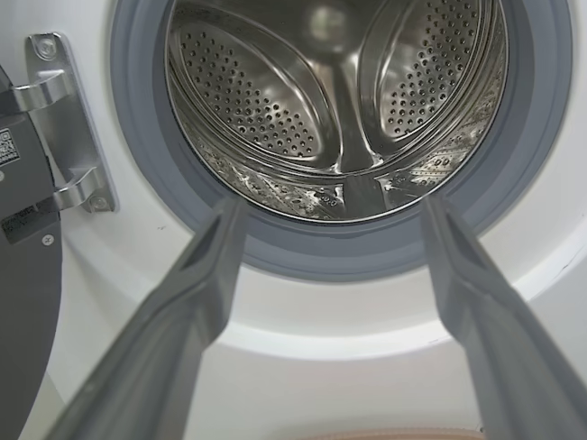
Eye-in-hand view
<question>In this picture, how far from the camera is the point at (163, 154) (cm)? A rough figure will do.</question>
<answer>36 cm.</answer>
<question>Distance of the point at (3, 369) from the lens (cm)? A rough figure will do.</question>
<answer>32 cm.</answer>
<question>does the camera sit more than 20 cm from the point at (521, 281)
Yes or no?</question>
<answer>Yes.</answer>
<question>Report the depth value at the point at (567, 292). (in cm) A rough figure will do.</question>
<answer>39 cm.</answer>
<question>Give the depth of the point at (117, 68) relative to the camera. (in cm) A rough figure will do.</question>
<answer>32 cm.</answer>
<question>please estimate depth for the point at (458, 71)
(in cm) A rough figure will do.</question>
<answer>70 cm.</answer>
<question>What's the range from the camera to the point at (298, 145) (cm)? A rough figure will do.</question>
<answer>77 cm.</answer>
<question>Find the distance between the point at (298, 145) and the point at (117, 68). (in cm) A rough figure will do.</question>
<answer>47 cm.</answer>
